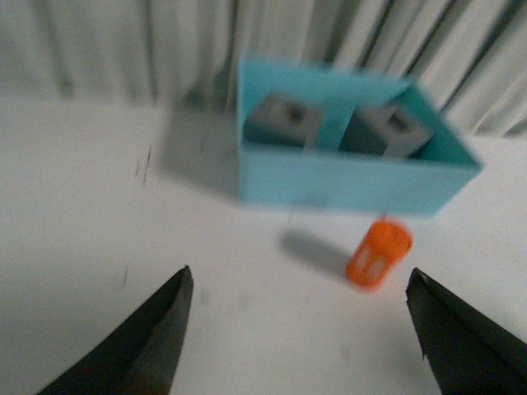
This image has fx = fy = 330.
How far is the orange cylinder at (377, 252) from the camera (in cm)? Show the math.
Actual size ≈ 3.9 cm
Endpoints: (361, 243), (395, 264)
Apparent size = sqrt((395 - 361)^2 + (264 - 243)^2) = 40 px
Distance from the camera = focal length * actual size / apparent size = 330 * 3.9 / 40 = 32.2 cm
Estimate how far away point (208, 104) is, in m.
0.520
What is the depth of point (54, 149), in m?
0.416
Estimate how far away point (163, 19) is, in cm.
48.3
